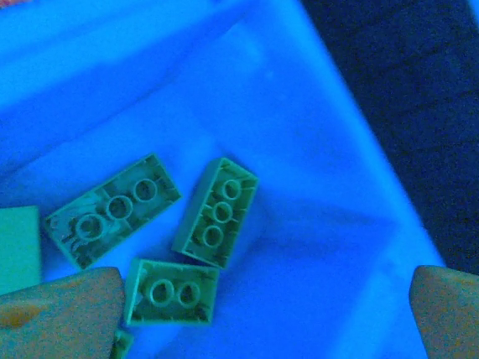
If only the right half of the picture were blacked out, would the short green plastic brick seen at <165, 292> be mostly blacked out too?
Answer: no
If this photo were flipped upside down, would the longer green plastic brick seen at <104, 216> appear above the short green plastic brick seen at <165, 292>?
Answer: no
